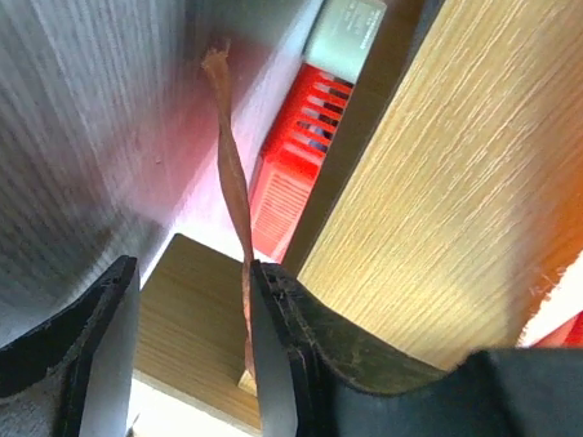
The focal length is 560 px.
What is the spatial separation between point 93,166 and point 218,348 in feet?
0.337

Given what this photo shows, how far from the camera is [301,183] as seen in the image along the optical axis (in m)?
0.556

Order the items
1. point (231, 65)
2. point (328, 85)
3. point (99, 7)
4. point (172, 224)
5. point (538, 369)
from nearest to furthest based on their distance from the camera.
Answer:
point (538, 369)
point (99, 7)
point (231, 65)
point (172, 224)
point (328, 85)

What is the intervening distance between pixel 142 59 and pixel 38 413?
0.073 metres

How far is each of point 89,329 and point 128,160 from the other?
4.9 cm

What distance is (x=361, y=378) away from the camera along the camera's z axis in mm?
73

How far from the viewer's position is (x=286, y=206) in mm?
581

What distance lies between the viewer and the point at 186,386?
0.182 meters

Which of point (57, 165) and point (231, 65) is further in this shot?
point (231, 65)

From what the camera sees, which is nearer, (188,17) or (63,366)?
(63,366)

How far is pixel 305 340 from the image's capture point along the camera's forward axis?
3.68 inches

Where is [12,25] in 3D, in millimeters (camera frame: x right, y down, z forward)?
(-32, -22, 60)

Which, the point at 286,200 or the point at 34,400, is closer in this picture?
the point at 34,400

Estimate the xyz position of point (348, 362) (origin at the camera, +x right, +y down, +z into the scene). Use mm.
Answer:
(8, 21, 82)

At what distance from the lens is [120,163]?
0.407 feet

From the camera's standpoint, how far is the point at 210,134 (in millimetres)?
225

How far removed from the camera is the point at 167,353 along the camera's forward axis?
0.614 ft

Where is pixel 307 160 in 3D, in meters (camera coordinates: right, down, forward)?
(0.014, -0.058, 0.563)

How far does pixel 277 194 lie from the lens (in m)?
0.574

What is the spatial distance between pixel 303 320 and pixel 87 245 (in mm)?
58

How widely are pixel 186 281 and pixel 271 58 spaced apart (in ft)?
0.504

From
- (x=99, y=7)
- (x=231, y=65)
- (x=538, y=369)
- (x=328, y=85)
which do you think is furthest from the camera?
(x=328, y=85)

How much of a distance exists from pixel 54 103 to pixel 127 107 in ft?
0.108
